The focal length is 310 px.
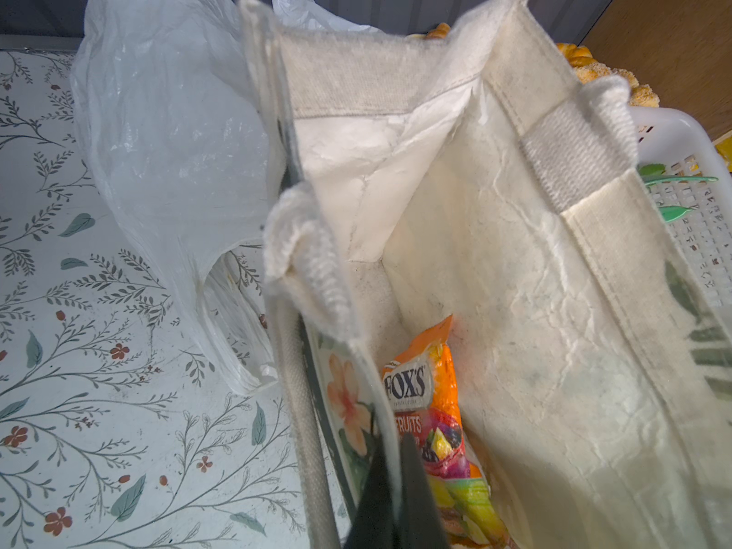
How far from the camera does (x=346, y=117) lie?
122 millimetres

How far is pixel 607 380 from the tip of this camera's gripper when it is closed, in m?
0.102

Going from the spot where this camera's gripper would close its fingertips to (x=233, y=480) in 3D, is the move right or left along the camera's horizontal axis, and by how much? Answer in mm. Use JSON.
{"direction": "left", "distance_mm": 126}

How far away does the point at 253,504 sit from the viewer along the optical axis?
0.285m

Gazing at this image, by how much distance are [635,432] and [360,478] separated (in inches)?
4.60

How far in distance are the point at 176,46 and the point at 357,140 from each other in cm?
19.8

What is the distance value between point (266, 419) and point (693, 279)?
32.0cm

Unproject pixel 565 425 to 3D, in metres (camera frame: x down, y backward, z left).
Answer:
(0.073, -0.150, -0.104)

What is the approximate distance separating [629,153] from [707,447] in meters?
0.103

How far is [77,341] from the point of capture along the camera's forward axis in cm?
31.3

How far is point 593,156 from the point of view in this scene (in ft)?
0.355

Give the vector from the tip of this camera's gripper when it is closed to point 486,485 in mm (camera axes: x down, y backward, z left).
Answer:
(76, -98, -70)

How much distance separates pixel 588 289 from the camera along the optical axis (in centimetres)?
12.2

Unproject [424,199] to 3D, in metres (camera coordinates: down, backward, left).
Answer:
(-0.047, -0.202, -0.040)

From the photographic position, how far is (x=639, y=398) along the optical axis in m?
0.115

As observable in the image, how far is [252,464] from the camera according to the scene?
0.962 ft

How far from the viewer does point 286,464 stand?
29.4cm

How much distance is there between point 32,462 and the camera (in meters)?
0.285

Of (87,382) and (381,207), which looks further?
(87,382)

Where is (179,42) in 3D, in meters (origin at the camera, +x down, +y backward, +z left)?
(-0.160, -0.241, 0.136)

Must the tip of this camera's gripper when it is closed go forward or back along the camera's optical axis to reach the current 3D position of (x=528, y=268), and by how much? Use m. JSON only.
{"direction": "forward", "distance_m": 0.049}

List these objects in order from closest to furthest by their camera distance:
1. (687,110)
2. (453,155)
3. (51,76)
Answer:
(453,155), (687,110), (51,76)

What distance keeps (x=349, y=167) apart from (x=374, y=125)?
2.5 centimetres

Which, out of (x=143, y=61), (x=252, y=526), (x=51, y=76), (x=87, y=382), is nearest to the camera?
(x=143, y=61)

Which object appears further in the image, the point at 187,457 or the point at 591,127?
the point at 187,457

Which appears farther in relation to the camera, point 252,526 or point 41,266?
point 41,266

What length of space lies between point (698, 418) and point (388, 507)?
12.1 cm
